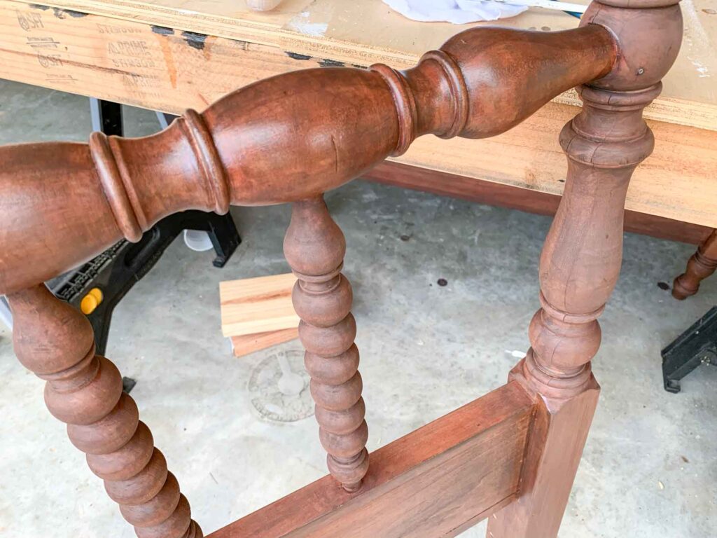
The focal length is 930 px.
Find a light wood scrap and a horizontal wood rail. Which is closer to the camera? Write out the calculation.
Light wood scrap: at (258, 305), depth ≈ 163.8 cm
Horizontal wood rail: at (521, 199), depth ≈ 182.3 cm
Depths: 163.8 < 182.3
Answer: light wood scrap
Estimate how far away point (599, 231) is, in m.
0.92
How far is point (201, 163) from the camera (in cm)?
78.1
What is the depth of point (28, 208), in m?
0.77
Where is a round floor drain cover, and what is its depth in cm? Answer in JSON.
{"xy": [281, 387], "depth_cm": 157.4}
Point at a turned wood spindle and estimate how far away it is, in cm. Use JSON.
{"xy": [329, 337], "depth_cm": 88.4}
